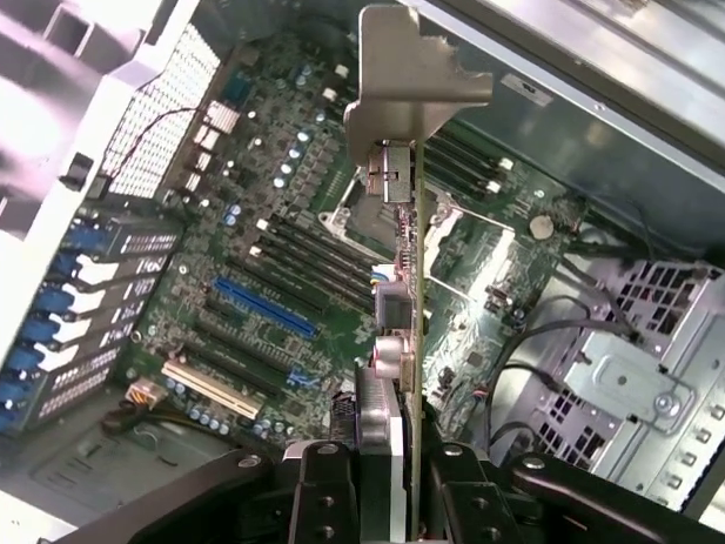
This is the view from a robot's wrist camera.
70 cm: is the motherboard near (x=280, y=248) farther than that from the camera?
no

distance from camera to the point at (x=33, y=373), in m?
about 0.274 m

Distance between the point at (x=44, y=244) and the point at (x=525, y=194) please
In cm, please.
about 33.5 cm

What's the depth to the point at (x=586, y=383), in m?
about 0.312 m

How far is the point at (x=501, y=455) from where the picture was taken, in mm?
about 383 mm

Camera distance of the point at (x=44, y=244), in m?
about 0.229 m

